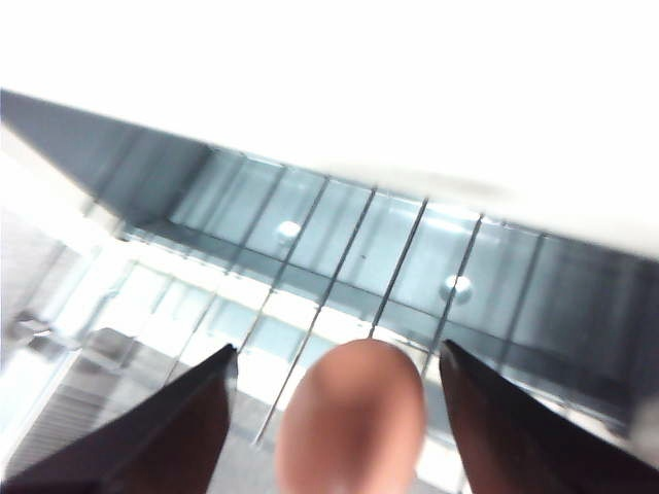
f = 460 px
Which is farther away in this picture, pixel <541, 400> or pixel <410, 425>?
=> pixel <541, 400>
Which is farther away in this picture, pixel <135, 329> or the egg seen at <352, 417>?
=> pixel <135, 329>
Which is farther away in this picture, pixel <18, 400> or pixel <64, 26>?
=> pixel <18, 400>
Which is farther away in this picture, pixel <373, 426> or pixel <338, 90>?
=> pixel <373, 426>
